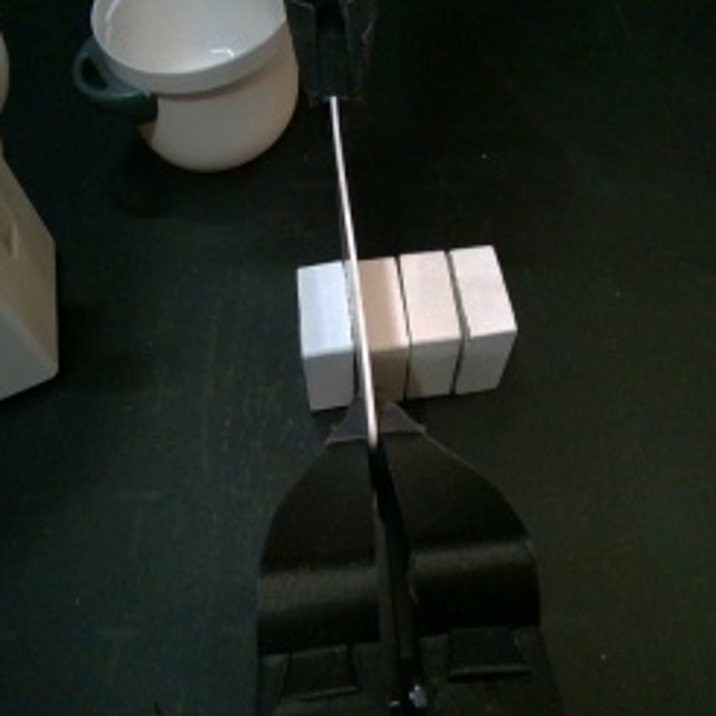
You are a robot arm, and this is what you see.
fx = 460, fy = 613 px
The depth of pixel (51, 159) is 254 millimeters.
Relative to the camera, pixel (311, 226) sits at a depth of 234 millimeters.
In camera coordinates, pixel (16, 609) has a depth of 165 millimeters.
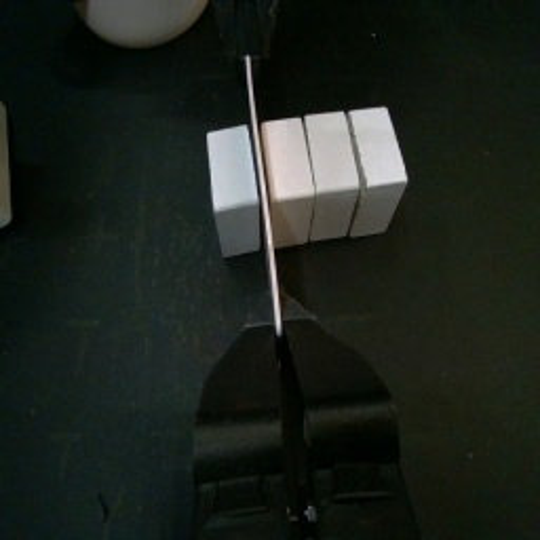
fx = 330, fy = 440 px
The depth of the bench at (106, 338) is 146 millimeters.
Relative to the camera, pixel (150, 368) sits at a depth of 143 millimeters.
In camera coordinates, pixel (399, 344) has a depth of 144 millimeters.
